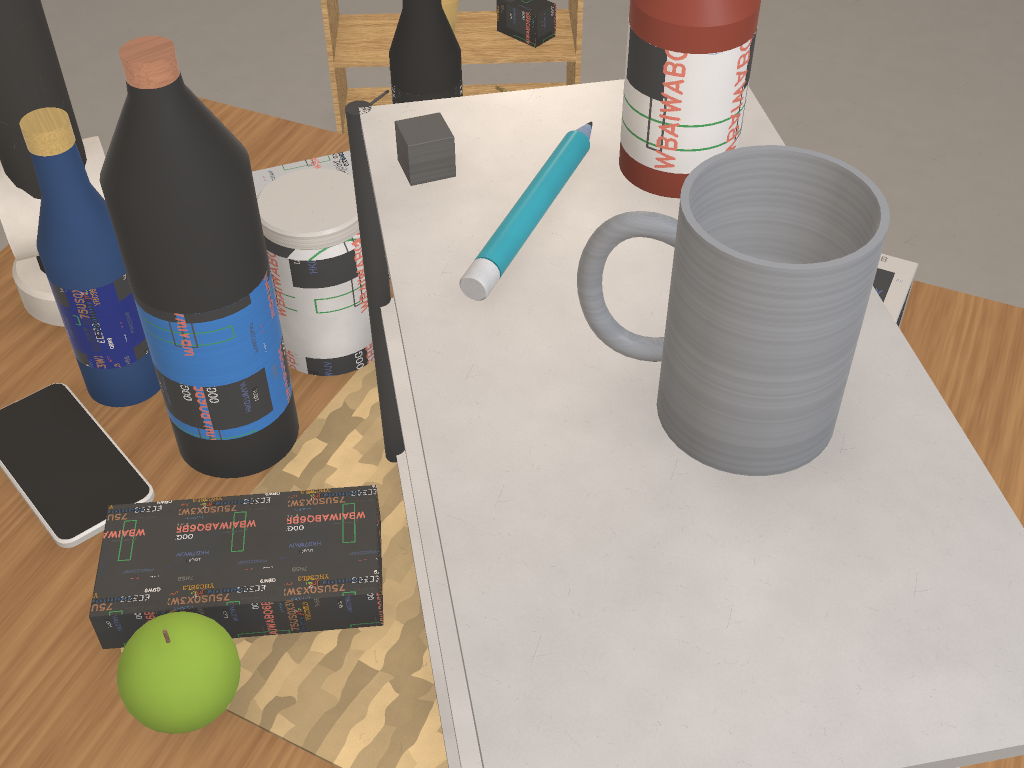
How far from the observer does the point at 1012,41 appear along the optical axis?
10.194ft

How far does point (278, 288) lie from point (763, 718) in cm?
56.1

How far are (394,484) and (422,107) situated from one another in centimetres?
29.1

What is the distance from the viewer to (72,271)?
0.82 m

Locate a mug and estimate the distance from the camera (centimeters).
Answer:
(748,314), 42.4 centimeters

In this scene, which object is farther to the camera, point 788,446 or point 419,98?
point 419,98

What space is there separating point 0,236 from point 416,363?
2295 mm

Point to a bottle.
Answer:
(198, 269)

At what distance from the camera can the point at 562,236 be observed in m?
0.59

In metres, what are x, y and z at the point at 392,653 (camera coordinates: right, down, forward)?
(-0.074, 0.168, 0.757)

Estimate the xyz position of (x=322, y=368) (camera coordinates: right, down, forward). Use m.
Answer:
(-0.143, -0.012, 0.917)

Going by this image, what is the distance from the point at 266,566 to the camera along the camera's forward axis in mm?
759

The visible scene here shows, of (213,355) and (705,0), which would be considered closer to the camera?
(705,0)

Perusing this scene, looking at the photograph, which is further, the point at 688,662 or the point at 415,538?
the point at 415,538

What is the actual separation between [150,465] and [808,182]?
57.0 centimetres

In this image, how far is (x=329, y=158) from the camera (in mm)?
1083

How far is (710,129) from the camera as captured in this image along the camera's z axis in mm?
583

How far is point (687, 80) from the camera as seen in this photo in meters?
0.56

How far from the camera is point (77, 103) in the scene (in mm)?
2918
